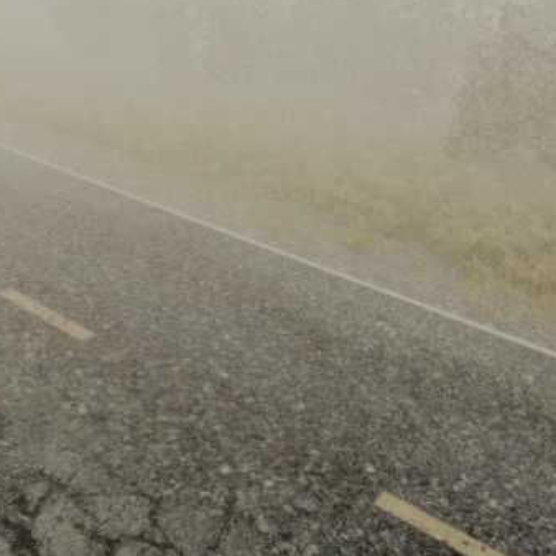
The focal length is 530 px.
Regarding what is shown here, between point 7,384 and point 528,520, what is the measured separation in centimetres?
470

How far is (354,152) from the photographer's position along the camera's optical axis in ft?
53.2

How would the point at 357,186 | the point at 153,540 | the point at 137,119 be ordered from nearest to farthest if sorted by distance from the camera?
the point at 153,540 < the point at 357,186 < the point at 137,119

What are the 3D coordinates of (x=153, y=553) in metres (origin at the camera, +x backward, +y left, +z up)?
(-3.68, 0.81, -1.86)

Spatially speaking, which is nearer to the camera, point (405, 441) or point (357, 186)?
point (405, 441)

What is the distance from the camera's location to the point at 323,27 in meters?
25.3

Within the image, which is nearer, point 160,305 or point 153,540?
point 153,540

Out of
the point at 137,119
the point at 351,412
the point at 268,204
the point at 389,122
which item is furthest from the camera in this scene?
the point at 389,122

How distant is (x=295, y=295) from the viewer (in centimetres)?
724

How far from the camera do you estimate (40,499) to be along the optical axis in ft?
13.3

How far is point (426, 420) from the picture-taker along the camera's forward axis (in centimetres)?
501

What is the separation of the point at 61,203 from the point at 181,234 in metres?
2.31

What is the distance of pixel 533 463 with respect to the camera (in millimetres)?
4549

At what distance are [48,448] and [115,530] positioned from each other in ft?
3.42

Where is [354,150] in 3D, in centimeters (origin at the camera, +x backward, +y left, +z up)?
(-1571, -237, 385)

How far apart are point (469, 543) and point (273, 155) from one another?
38.9 feet

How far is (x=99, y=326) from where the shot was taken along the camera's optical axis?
6.12m

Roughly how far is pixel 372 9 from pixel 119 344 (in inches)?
938

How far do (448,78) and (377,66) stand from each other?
155 inches

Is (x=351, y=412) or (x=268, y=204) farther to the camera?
(x=268, y=204)

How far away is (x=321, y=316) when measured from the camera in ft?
22.1

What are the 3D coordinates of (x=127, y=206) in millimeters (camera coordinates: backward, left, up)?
(-9884, 2619, 1283)

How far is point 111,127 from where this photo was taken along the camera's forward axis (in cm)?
1430
